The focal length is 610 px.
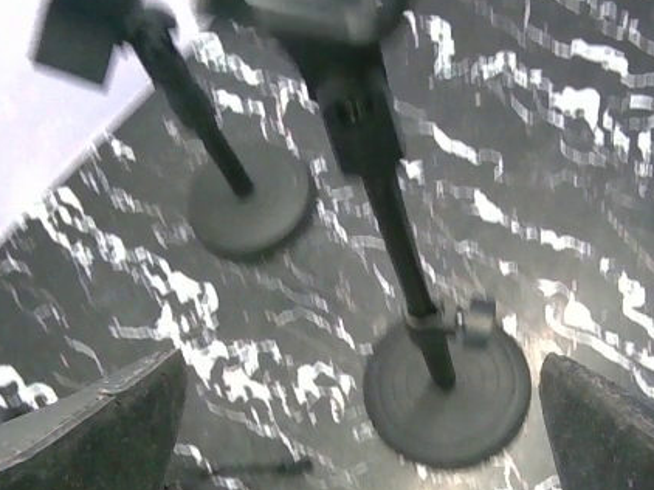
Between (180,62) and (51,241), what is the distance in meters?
0.255

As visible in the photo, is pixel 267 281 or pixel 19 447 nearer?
pixel 19 447

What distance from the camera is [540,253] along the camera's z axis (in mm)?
448

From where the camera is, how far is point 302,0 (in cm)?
14.2

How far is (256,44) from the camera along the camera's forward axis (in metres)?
0.614

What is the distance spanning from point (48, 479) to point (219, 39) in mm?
595

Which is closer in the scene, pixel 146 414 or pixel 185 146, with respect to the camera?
pixel 146 414

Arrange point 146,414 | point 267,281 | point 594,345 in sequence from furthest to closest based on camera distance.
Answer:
point 267,281 > point 594,345 > point 146,414

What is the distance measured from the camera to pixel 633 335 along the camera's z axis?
0.404 meters

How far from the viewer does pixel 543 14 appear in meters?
0.552

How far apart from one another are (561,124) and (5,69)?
1.479ft

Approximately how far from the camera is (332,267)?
482 millimetres

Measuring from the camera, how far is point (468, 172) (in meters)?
0.494

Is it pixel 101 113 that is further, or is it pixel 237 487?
pixel 101 113

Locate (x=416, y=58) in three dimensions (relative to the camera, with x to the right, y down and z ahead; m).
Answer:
(0.082, -0.169, 0.561)

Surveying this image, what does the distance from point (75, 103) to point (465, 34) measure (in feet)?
1.173

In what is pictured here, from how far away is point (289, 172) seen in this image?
514 mm

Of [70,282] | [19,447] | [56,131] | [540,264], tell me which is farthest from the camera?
[56,131]

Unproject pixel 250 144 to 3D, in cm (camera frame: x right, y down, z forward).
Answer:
(-6.6, -8.7, 54.7)

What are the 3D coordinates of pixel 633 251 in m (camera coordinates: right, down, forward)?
(0.225, 0.005, 0.432)

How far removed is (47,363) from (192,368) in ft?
0.418

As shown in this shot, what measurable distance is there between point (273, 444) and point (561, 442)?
1.074ft

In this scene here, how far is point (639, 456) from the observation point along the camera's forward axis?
3.58 inches
